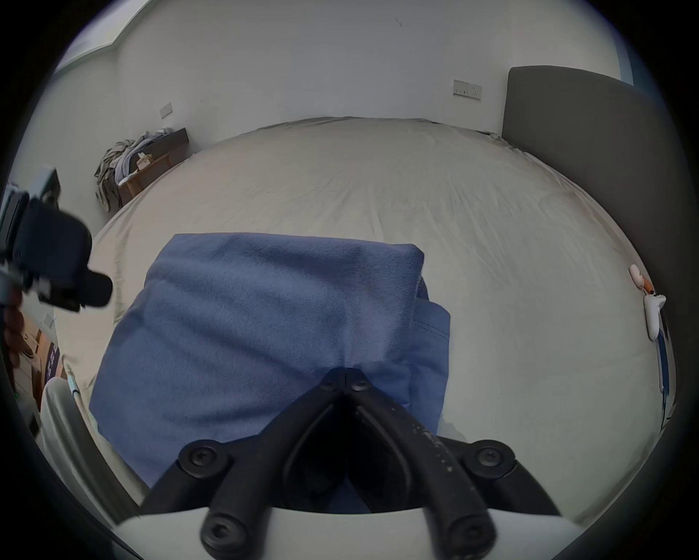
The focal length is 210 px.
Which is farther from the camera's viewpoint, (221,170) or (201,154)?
(201,154)

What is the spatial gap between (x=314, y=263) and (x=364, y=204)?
0.501 feet

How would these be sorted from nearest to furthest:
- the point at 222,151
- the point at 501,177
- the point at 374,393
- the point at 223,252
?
the point at 374,393 < the point at 223,252 < the point at 501,177 < the point at 222,151

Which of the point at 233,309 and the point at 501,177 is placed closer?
the point at 233,309

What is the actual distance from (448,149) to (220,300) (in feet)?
2.00

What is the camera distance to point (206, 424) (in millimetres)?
87

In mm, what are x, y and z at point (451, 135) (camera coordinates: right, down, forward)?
(406, -581, 628)

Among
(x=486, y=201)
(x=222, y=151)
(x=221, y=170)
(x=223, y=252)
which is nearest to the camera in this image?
(x=223, y=252)

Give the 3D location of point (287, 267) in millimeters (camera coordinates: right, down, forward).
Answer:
(-41, -8, 130)

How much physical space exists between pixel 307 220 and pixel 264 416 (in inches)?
7.92

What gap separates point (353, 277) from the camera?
4.71 inches

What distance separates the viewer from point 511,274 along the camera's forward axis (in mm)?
162

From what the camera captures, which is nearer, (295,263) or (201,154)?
(295,263)

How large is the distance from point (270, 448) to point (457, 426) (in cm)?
10.6

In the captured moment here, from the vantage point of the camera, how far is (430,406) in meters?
0.10

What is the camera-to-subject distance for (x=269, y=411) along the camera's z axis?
98 mm

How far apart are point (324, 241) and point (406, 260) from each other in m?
0.05

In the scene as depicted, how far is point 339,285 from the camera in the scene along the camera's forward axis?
0.12 meters

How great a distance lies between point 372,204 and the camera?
0.805ft

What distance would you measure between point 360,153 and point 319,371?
442mm

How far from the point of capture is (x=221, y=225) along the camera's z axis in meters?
0.25

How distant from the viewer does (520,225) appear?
215mm

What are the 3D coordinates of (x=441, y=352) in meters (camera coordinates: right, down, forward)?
(0.056, 0.044, 0.114)
